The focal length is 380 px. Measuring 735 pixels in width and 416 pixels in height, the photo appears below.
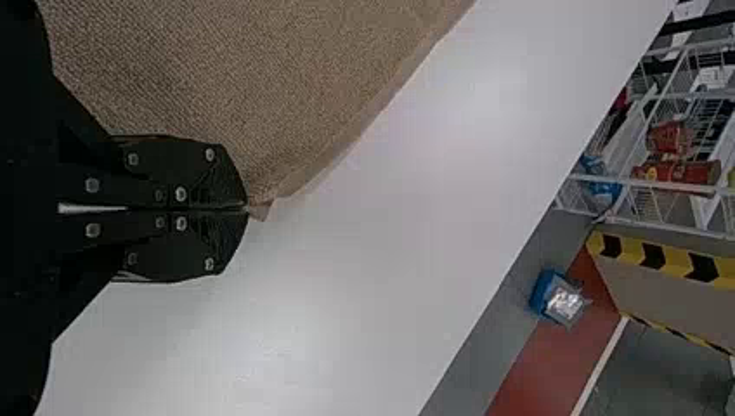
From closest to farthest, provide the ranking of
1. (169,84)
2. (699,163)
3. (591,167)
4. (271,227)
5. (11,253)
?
(11,253)
(169,84)
(271,227)
(699,163)
(591,167)

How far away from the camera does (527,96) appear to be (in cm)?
33.6

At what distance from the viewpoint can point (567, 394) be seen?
2219 mm

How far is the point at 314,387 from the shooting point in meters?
0.260

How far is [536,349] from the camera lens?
6.381 ft

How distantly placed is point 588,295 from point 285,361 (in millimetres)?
2354

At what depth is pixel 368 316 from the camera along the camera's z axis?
0.276 meters

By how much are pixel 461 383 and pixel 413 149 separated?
5.364 feet

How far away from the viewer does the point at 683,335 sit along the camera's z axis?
213.3cm

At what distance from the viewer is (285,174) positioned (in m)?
0.219

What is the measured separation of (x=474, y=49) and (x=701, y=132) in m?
2.528

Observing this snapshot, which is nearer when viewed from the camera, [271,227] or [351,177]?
[271,227]

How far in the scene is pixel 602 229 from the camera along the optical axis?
6.596 ft

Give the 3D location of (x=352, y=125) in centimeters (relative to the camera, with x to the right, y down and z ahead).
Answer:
(-1.3, -5.2, 24.1)

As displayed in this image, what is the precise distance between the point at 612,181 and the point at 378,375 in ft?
4.581

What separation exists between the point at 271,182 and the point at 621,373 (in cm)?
318.2

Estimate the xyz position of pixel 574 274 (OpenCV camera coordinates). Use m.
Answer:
(1.098, 0.372, 2.040)

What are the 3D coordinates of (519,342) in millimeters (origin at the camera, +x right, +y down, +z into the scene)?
(717, 668, 1841)

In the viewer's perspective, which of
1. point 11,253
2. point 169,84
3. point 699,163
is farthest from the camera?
point 699,163

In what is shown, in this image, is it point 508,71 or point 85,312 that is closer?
point 85,312

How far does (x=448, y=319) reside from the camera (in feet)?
1.061

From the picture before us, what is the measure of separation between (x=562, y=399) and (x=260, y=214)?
8.419 ft
